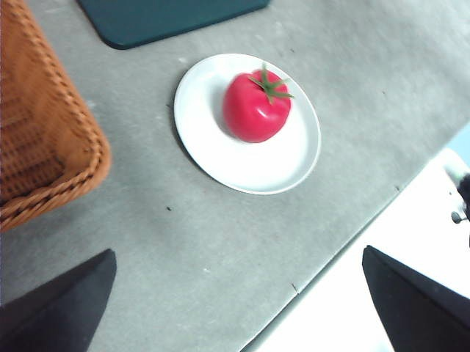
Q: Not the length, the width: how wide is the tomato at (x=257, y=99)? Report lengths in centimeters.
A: About 7.3 cm.
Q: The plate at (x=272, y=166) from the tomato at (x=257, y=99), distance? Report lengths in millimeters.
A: About 90 mm.
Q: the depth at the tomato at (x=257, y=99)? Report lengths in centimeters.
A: About 35.1 cm.
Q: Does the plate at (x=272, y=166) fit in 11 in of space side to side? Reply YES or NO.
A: YES.
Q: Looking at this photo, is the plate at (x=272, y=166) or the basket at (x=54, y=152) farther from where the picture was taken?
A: The plate.
